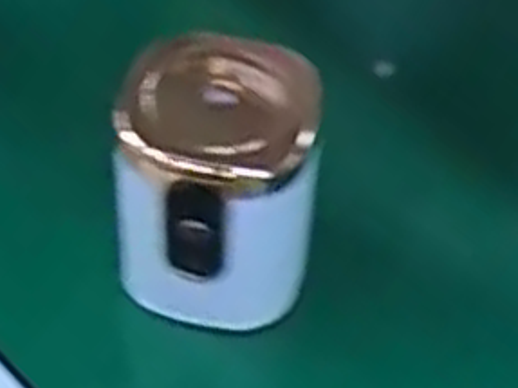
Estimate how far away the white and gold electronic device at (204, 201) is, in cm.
36.2
